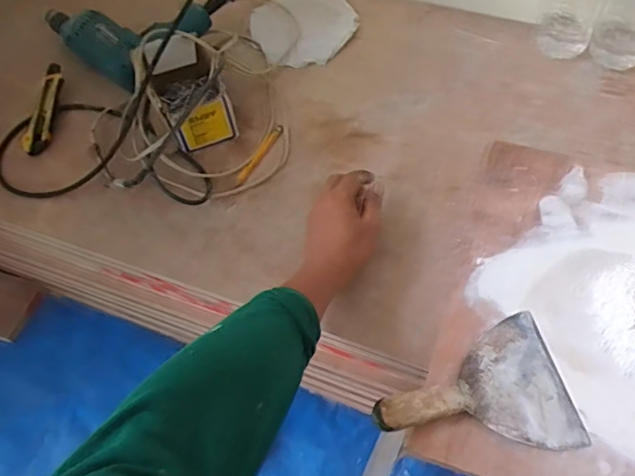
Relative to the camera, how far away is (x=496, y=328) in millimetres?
552

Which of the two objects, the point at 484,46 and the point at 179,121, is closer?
the point at 179,121

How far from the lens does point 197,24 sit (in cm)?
74.0

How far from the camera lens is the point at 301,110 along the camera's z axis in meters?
0.75

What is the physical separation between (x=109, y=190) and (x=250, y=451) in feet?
1.45

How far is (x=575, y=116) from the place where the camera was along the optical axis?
0.74 m

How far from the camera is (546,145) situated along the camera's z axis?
69.8 cm

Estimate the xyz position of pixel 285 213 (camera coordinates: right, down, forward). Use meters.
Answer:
(-0.040, -0.030, 0.665)

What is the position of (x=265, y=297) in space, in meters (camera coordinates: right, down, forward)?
(-0.047, 0.055, 0.479)

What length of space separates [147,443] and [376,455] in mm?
483

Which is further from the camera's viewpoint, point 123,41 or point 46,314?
point 46,314

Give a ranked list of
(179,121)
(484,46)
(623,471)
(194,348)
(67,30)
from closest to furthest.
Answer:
(194,348) < (623,471) < (179,121) < (67,30) < (484,46)

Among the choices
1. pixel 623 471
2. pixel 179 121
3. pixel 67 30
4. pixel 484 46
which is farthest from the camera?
pixel 484 46

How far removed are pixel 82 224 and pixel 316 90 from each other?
0.36 meters

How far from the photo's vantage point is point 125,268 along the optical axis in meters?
0.66

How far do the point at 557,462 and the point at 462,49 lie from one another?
1.948 ft

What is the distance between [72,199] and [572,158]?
0.64m

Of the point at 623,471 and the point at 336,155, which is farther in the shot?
the point at 336,155

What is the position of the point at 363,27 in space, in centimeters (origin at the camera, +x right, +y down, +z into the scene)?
(7.2, -32.7, 84.0)

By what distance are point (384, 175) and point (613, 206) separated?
0.28m

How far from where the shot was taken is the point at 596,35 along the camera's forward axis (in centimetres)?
75.9

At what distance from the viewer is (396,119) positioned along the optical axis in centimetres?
74.0

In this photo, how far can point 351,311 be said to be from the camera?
0.59m
